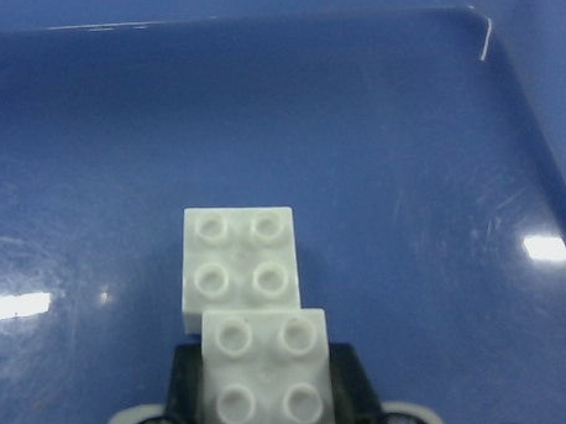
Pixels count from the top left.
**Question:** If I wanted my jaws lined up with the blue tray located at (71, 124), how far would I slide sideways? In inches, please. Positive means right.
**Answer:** -2.6

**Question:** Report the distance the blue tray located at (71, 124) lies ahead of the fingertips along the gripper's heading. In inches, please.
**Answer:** 2.3

